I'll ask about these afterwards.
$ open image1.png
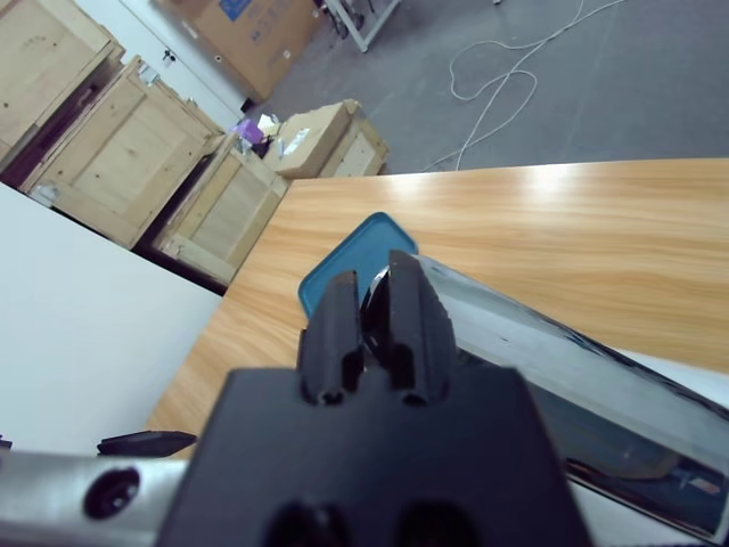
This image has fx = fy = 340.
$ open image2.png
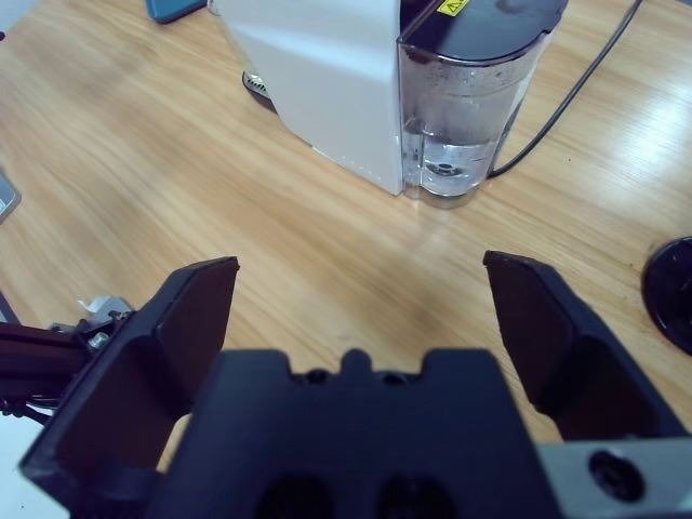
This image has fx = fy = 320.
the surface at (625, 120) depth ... 0.33 metres
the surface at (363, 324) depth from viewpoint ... 0.31 metres
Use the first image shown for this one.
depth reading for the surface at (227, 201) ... 1.04 metres
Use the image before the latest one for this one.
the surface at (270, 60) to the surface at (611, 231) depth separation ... 3.59 metres
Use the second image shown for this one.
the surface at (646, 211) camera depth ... 0.30 metres
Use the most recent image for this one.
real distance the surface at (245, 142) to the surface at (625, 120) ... 0.43 metres
